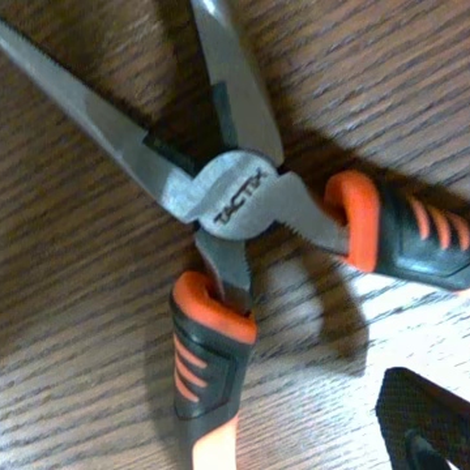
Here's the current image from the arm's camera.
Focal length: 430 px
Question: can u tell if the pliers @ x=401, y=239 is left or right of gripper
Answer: right

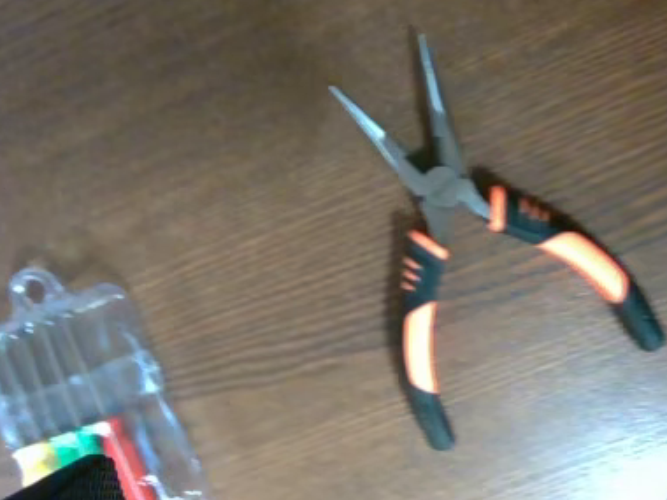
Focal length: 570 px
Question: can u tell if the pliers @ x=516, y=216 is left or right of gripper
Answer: right

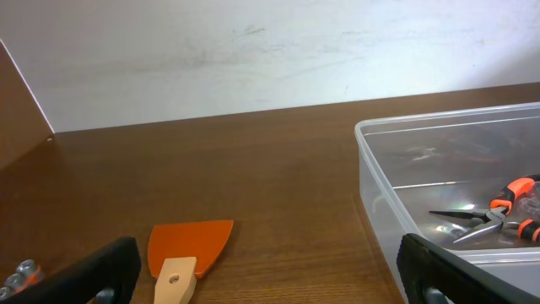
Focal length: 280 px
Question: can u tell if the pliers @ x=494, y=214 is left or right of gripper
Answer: right

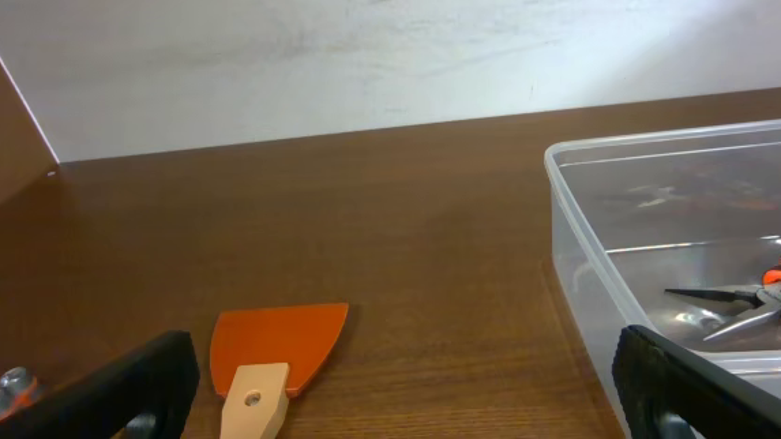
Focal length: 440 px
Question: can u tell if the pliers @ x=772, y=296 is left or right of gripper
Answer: right

